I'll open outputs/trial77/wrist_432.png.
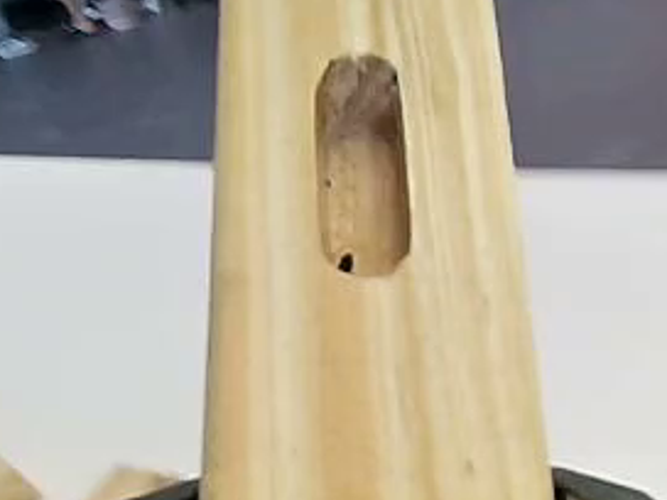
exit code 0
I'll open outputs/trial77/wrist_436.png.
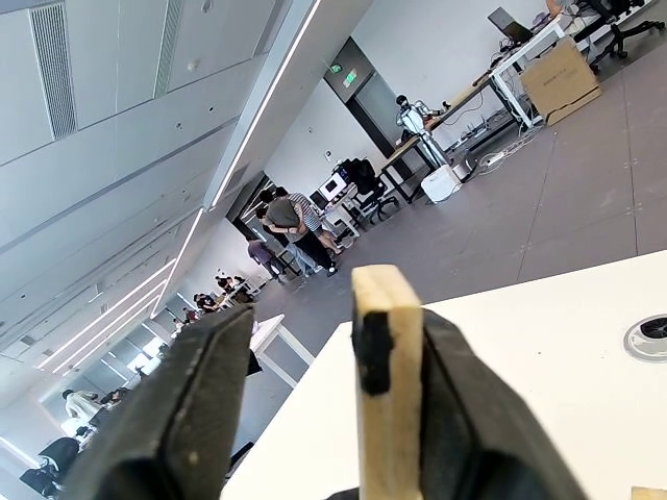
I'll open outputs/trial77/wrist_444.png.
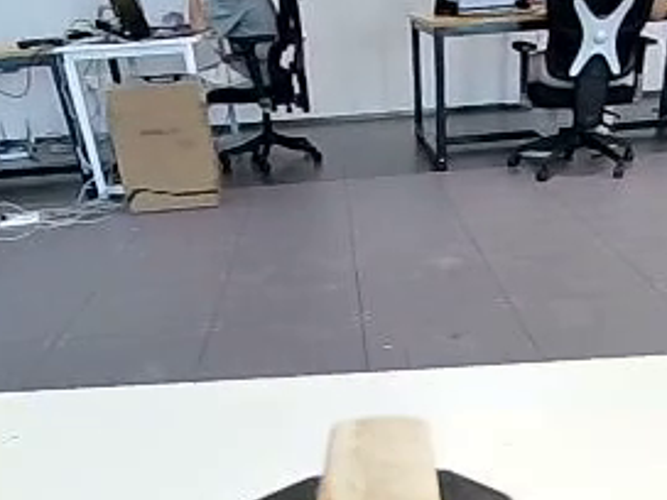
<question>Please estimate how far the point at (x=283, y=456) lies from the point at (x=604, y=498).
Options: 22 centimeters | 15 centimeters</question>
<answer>15 centimeters</answer>
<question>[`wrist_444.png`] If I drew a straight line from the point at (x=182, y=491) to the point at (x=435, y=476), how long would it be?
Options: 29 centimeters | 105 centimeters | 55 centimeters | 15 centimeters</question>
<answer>29 centimeters</answer>
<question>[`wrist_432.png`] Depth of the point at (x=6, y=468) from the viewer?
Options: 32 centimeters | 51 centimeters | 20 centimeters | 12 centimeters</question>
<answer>32 centimeters</answer>
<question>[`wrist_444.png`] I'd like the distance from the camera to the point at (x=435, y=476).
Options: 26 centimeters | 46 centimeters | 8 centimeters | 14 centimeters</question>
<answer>8 centimeters</answer>
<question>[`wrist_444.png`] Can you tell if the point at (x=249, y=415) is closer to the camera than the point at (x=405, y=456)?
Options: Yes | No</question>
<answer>No</answer>
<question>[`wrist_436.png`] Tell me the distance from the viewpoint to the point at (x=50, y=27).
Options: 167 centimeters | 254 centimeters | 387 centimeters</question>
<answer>167 centimeters</answer>
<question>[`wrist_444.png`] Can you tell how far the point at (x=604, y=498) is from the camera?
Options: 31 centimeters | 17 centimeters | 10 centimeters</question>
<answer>31 centimeters</answer>
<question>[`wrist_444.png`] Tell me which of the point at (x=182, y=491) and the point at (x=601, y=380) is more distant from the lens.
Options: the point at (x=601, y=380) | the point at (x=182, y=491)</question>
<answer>the point at (x=601, y=380)</answer>
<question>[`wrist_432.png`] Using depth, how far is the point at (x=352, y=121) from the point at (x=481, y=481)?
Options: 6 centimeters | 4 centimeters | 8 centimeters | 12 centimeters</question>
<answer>6 centimeters</answer>
